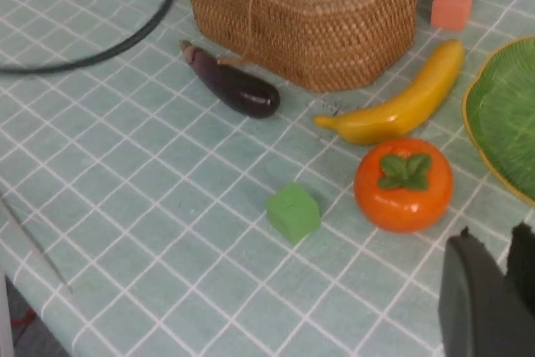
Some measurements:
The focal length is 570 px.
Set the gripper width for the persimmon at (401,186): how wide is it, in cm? About 8.2 cm.
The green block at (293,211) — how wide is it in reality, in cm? About 4.6 cm.
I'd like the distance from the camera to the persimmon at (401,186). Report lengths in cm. About 47.3 cm.
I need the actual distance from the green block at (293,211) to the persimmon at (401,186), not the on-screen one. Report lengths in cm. About 9.6 cm.
